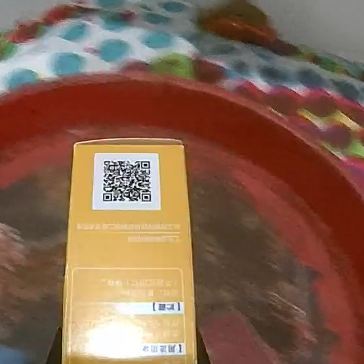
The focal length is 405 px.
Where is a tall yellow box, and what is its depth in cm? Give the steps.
Pixel: (128, 277)
Edge pixels: (62, 310), (195, 310)
Apparent size = 195 - 62 = 133 px
Real size ≈ 3.1 cm
Depth = focal length * real size / apparent size = 405 * 3.1 / 133 = 9.4 cm
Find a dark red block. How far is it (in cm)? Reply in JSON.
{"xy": [255, 356], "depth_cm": 16.4}
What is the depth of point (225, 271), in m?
0.216
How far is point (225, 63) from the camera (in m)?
0.297
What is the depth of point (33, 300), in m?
0.211
